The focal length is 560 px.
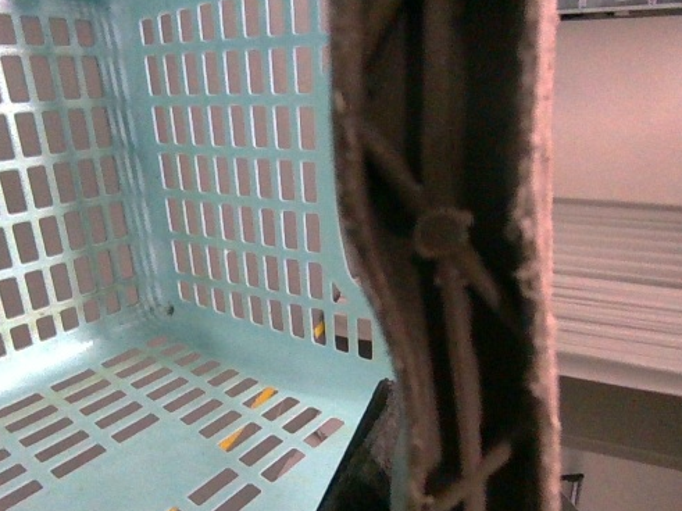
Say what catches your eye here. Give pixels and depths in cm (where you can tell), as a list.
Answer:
- basket (89, 192): 32.7 cm
- brown handle (459, 218)

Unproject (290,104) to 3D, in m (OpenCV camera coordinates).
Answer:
(-0.024, -0.072, 0.269)

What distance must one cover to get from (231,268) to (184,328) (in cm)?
6.0

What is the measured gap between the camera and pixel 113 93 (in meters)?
0.322

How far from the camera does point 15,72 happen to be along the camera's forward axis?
0.947 feet

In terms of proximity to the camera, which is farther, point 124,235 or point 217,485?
point 124,235

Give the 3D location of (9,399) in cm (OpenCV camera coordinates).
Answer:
(-18.2, 7.9, 30.6)

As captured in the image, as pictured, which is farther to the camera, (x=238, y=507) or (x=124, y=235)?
(x=124, y=235)

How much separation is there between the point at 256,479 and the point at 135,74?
8.98 inches

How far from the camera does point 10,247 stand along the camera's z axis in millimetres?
301

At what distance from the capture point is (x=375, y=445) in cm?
7.3

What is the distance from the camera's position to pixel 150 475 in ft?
0.831

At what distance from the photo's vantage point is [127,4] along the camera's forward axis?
30.2cm

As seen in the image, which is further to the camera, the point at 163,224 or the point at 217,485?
the point at 163,224

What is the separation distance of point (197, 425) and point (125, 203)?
145 millimetres

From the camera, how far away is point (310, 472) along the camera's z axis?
0.809ft

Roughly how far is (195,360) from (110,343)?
0.058m

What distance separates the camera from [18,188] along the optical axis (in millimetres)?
299
